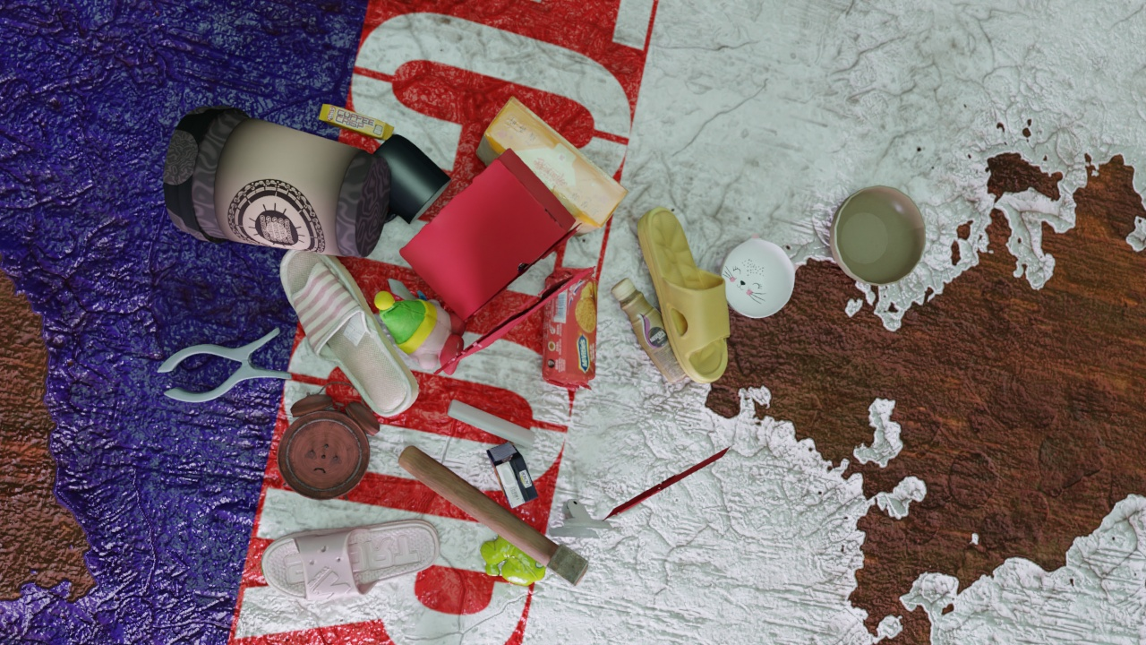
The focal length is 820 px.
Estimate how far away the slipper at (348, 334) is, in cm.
108.5
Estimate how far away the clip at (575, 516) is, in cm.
117.8
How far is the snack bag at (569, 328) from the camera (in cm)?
116.5
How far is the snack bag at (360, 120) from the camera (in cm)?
113.0
